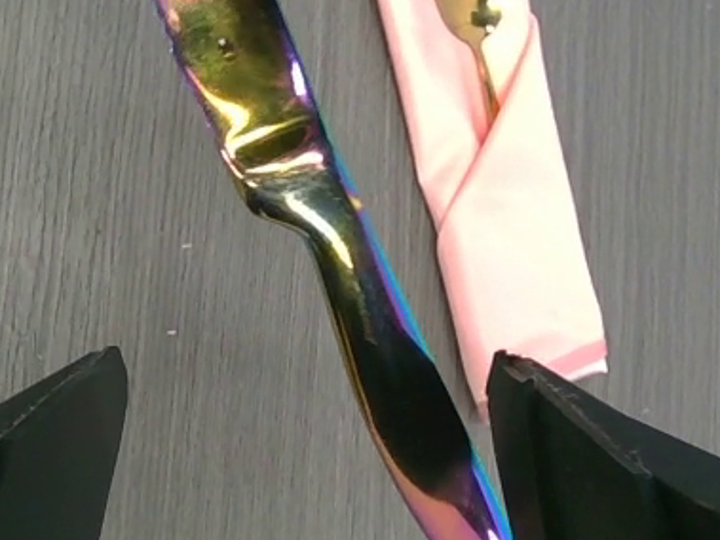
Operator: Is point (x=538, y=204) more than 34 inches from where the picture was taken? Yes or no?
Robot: no
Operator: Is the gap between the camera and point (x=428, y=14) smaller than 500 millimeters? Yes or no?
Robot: yes
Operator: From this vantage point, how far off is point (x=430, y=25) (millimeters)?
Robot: 346 millimeters
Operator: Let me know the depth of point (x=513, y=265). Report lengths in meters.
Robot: 0.342 meters
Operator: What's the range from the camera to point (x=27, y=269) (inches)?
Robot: 10.4 inches
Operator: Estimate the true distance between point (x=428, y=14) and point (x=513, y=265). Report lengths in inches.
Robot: 4.8 inches
